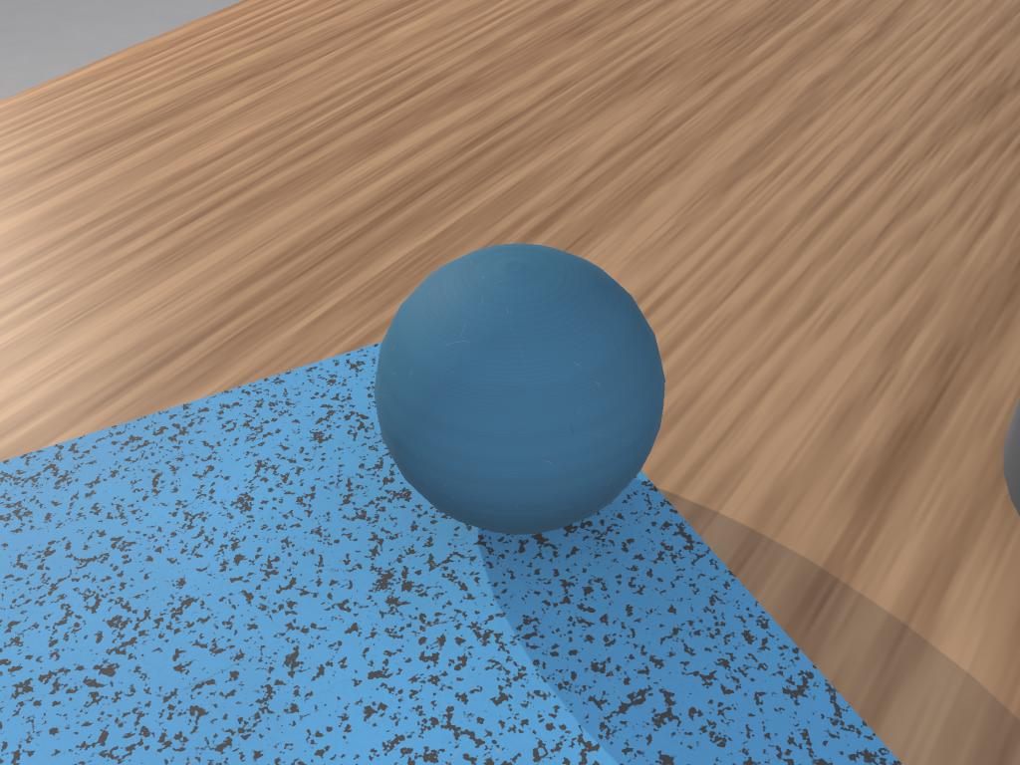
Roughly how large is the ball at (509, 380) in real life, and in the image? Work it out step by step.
True size ≈ 5.3 cm
Edges: (413, 292), (626, 486)
Apparent size = √((626 - 413)² + (486 - 292)²) = 288 px
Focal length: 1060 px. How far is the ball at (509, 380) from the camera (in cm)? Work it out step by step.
Distance = focal length · true size / apparent size = 1060 · 5.3 / 288 = 19.5 cm
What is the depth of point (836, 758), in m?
0.175
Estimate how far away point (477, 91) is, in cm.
39.4
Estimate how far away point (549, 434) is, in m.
0.182
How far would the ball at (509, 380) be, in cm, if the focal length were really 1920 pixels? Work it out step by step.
Distance = focal length · true size / apparent size = 1920 · 5.3 / 288 = 35.3 cm
